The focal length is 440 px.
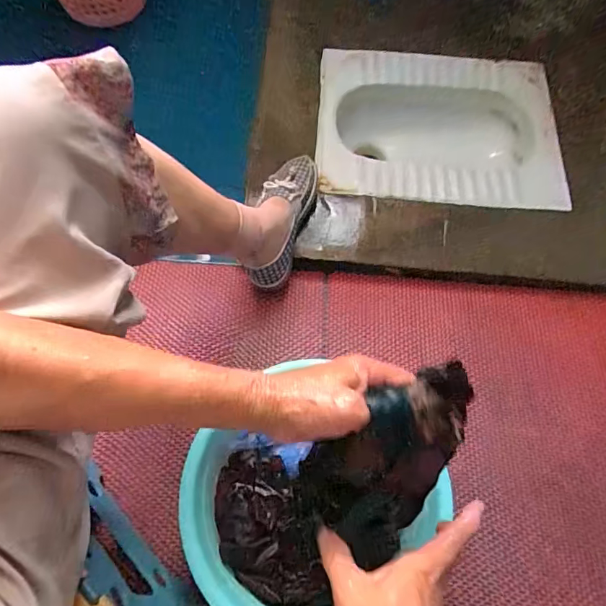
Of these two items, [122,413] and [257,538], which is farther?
[257,538]

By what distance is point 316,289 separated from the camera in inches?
30.32

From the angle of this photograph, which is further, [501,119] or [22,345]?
[501,119]

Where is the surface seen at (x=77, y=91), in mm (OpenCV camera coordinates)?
(-178, -167, 344)

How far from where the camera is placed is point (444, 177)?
31.13 inches

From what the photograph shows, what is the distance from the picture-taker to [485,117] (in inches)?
34.85

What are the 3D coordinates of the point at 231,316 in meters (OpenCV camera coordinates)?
(-0.131, 0.024, 0.797)

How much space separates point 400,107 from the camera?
0.931m

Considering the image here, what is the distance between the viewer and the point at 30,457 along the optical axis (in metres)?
0.334

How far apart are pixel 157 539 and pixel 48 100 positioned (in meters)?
0.560

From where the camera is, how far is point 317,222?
30.91 inches

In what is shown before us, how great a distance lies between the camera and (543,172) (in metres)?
0.846

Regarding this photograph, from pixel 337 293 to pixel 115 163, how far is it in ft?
1.520

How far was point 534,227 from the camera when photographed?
0.766 meters

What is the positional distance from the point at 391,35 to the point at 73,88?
29.46 inches

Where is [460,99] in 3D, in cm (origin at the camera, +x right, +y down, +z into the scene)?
(32.5, -41.8, 89.6)

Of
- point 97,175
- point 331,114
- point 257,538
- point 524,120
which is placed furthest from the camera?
point 331,114

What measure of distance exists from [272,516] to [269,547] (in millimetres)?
35

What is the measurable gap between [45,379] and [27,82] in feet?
0.707

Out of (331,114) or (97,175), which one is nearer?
(97,175)

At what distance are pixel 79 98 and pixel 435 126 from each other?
0.775m

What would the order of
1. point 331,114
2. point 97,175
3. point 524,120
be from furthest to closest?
point 331,114 → point 524,120 → point 97,175

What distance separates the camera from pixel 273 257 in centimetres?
68.0
